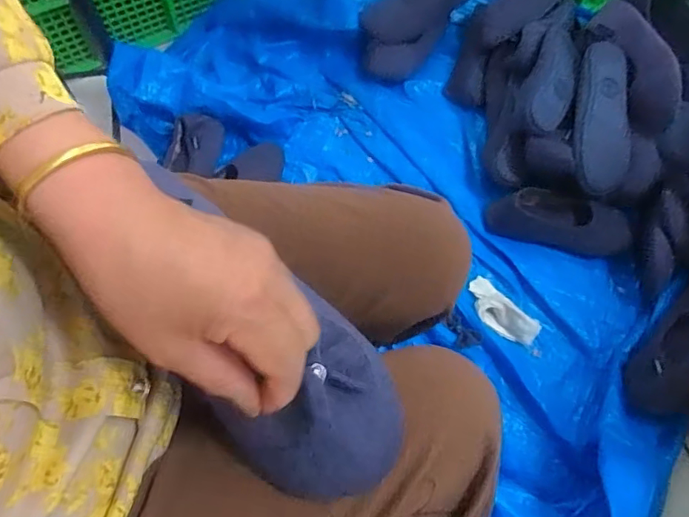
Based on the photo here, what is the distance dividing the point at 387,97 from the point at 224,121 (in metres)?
0.316

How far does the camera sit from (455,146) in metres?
1.004

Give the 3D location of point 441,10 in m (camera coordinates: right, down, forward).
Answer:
(0.193, -0.492, 1.044)

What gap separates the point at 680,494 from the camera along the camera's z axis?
2.608 ft

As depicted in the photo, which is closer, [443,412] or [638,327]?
[443,412]

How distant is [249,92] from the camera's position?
1.009 metres

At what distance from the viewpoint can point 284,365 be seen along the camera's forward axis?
0.801 ft

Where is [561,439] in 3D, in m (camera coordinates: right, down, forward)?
(0.328, 0.274, 0.795)

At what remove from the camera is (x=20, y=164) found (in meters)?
0.231

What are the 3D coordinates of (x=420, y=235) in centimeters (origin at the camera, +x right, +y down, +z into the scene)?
(5.7, -1.7, 39.4)

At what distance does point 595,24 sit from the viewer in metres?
0.918

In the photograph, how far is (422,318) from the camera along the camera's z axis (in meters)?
0.427

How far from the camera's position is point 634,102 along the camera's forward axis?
2.796 ft

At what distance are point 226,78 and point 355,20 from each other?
10.75 inches

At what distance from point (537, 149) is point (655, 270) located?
28.0 cm

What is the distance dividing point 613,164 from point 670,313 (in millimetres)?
259

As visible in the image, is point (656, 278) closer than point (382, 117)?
Yes

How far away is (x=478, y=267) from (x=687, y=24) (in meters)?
0.543

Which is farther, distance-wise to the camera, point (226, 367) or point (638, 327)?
point (638, 327)

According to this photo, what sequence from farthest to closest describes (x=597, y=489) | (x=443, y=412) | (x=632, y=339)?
(x=632, y=339)
(x=597, y=489)
(x=443, y=412)

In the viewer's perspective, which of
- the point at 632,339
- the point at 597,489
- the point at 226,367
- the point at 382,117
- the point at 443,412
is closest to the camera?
the point at 226,367

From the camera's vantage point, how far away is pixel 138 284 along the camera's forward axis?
0.226m

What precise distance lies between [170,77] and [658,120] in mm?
799
